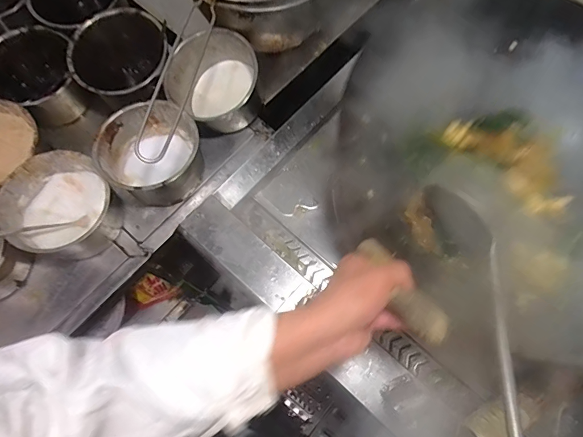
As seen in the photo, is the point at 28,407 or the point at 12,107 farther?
the point at 12,107

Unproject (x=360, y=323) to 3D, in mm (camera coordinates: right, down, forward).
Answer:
(60, 91, 352)

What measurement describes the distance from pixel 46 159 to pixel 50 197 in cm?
6.4

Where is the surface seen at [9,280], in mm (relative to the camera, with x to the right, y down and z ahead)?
(-414, 91, 618)

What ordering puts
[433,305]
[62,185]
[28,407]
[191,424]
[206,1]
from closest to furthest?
[28,407] → [191,424] → [433,305] → [206,1] → [62,185]

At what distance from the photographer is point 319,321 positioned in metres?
0.342

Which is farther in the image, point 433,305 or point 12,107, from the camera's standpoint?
point 12,107

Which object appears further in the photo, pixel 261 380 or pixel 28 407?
pixel 261 380

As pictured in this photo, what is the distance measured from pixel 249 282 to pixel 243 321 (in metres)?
0.297

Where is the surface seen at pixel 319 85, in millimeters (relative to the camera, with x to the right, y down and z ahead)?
(50, -233, 723)

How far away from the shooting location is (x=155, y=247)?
665 mm

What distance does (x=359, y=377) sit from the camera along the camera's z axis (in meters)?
0.591

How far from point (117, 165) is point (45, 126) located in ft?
0.528

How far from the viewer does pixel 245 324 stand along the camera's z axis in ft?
1.115

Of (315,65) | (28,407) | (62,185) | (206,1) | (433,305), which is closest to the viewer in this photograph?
(28,407)

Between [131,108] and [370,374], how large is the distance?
1.773ft

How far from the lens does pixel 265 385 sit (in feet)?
1.084

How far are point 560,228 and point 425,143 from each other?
0.204 m

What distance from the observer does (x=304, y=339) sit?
33.8cm

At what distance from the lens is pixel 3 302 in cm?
65.0

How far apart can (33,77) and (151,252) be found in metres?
0.394

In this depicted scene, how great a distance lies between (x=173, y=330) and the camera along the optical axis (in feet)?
1.127

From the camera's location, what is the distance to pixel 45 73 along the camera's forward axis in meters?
0.751
